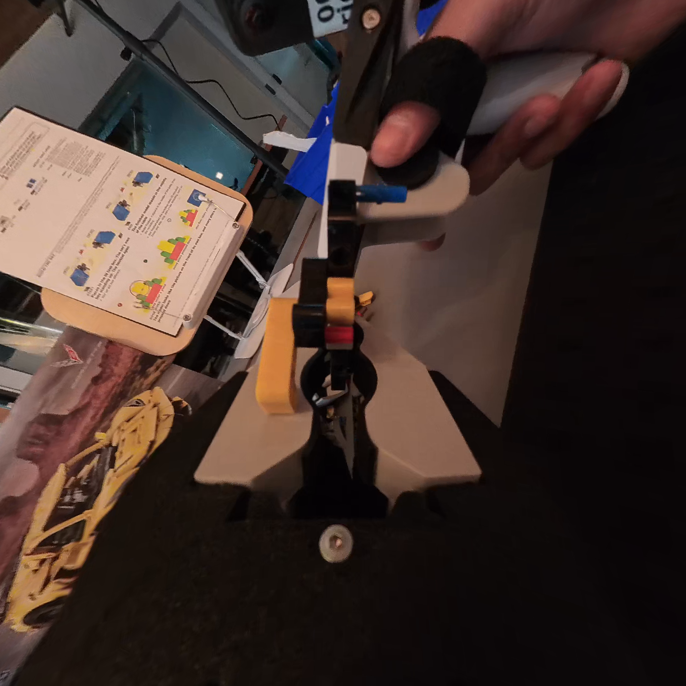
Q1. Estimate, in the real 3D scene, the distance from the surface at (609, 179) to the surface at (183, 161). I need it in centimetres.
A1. 488.3 centimetres

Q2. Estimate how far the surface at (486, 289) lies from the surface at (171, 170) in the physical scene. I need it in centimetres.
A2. 61.0 centimetres

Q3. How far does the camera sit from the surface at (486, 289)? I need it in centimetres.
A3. 19.7 centimetres

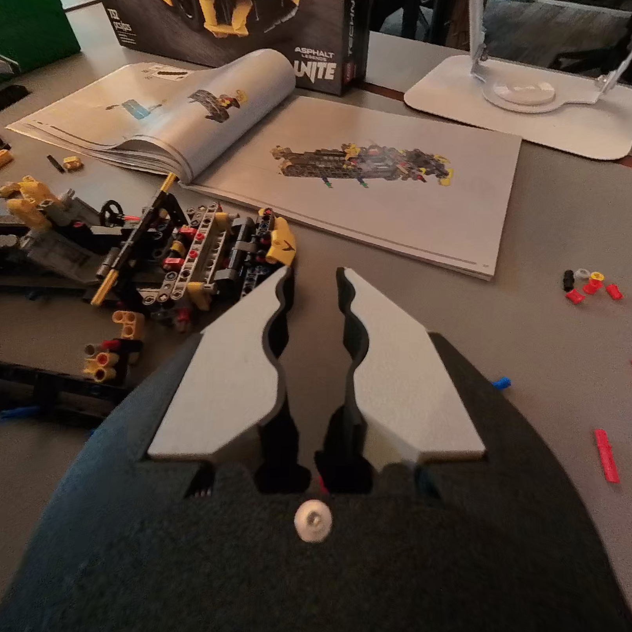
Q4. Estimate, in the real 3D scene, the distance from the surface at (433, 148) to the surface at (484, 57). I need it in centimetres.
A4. 17.5 centimetres

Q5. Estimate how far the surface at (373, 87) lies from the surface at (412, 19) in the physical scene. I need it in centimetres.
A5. 169.6 centimetres

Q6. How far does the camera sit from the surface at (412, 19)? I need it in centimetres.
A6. 150.3 centimetres

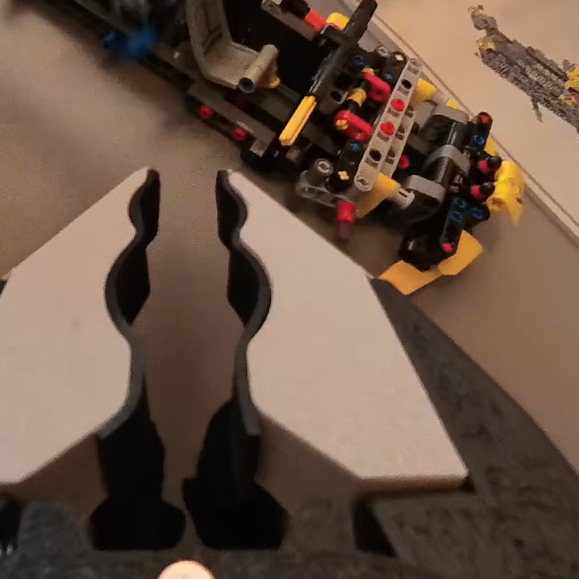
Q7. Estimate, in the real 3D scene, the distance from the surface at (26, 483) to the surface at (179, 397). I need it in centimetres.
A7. 10.8 centimetres

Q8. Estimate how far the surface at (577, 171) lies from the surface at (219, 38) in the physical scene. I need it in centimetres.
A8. 20.7 centimetres

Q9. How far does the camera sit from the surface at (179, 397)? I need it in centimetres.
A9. 16.9 centimetres

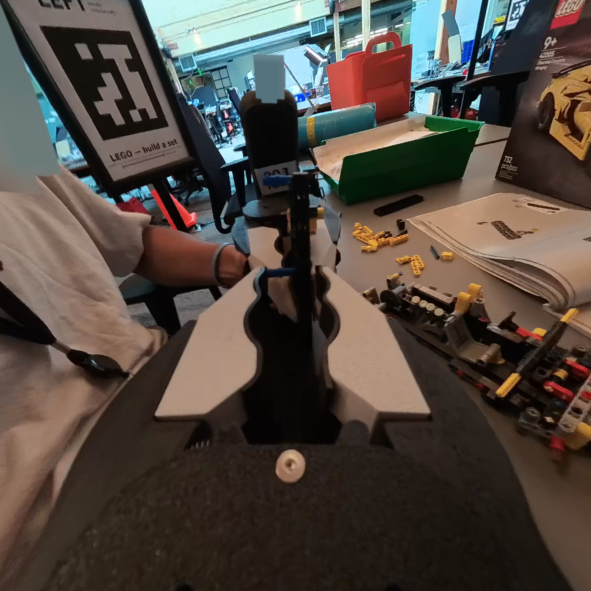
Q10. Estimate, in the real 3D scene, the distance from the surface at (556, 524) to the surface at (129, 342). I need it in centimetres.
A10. 39.3 centimetres

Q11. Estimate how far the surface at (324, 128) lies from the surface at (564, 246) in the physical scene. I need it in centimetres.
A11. 98.2 centimetres

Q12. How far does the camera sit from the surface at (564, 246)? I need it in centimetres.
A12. 27.7 centimetres

